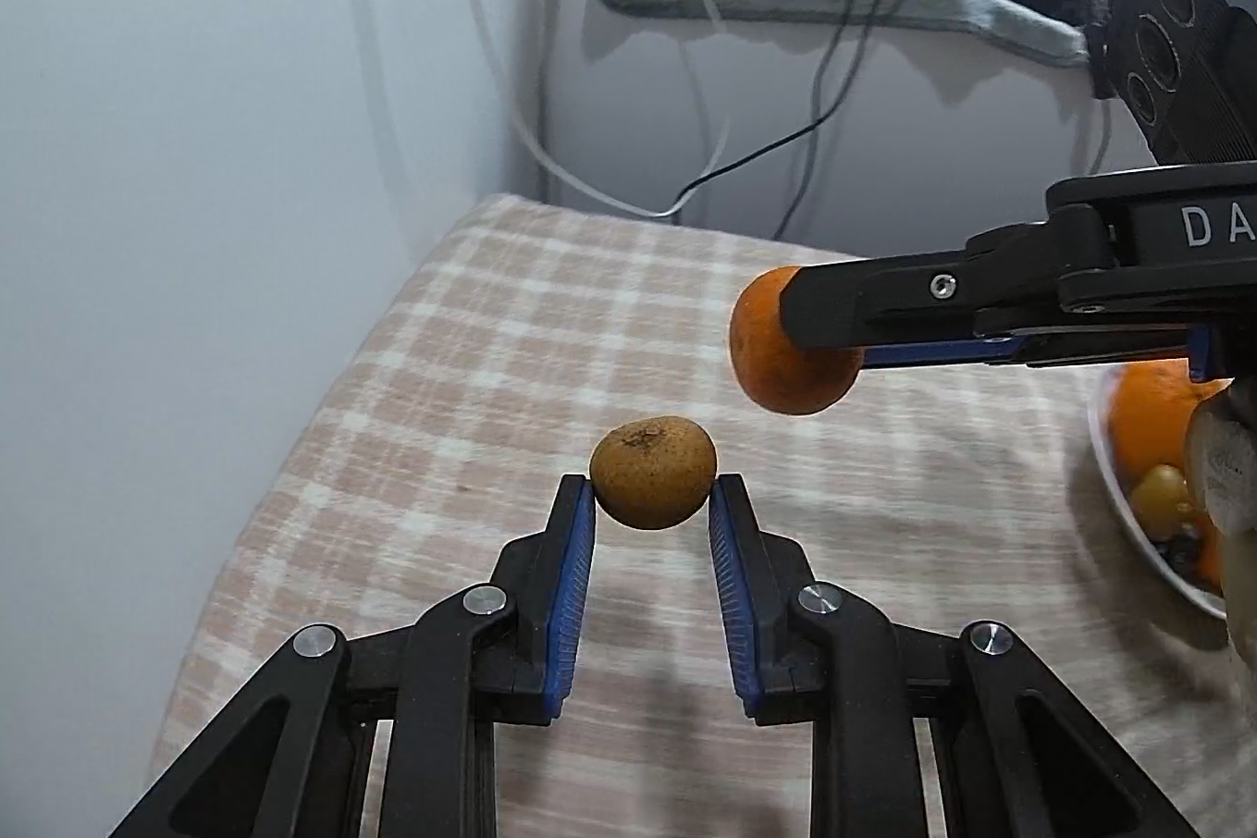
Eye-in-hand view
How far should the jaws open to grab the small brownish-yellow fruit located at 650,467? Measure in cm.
Approx. 2.7 cm

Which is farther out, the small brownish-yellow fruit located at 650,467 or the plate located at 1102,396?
The plate

